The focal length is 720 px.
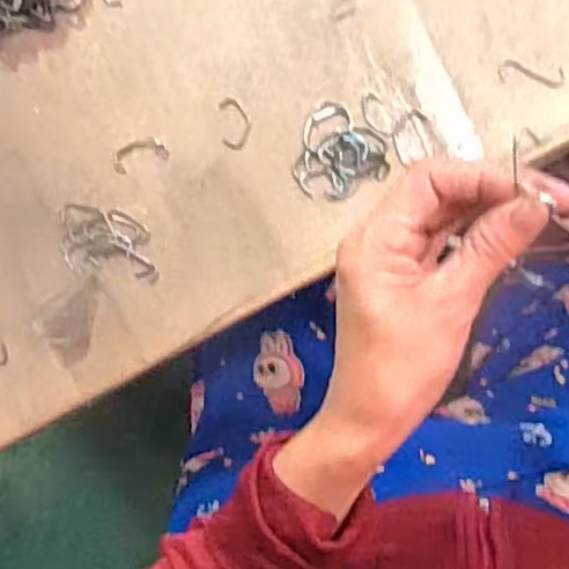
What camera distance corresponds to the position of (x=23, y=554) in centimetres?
132.7

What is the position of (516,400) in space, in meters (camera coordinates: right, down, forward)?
(0.194, 0.097, 0.595)

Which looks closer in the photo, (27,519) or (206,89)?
(206,89)

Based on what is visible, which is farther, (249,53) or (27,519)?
(27,519)

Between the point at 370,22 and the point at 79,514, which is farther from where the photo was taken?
the point at 79,514

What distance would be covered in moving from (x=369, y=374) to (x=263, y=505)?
8.1 centimetres

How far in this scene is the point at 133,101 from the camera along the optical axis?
1.502ft

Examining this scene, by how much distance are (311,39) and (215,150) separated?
89mm

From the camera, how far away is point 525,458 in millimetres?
529

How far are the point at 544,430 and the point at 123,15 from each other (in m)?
0.418

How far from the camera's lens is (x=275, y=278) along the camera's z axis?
448 millimetres

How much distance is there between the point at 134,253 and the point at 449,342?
245 mm

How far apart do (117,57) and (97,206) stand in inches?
3.75

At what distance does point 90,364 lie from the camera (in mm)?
468

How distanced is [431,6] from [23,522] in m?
1.205

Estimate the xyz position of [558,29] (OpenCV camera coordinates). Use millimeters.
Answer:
(161, -150, 418)

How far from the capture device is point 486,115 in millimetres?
429

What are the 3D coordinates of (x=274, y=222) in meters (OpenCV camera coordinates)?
(-0.006, -0.038, 0.446)

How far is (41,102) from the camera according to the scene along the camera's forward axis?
1.531 ft

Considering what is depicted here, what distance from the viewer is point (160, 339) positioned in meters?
0.459

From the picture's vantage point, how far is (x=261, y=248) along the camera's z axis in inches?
17.63
